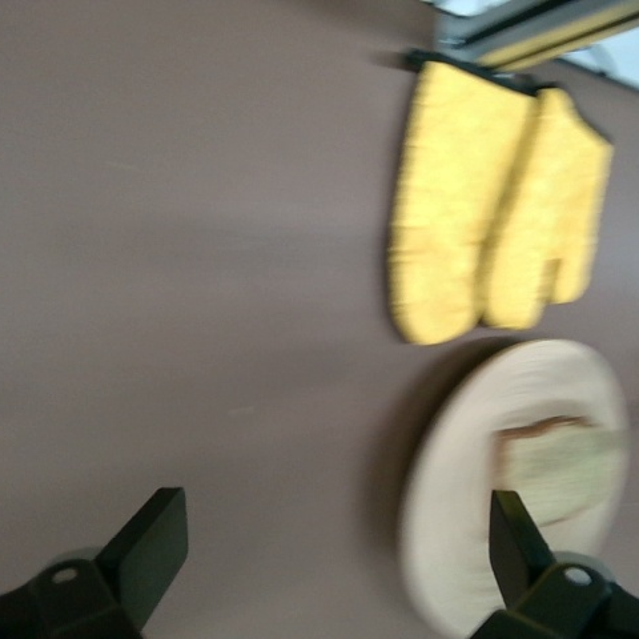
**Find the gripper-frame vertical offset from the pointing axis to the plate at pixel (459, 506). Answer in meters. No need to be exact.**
Down by 0.14 m.

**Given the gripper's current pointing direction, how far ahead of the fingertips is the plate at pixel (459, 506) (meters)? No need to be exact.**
0.33 m.

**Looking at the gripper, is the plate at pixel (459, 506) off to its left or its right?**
Right.

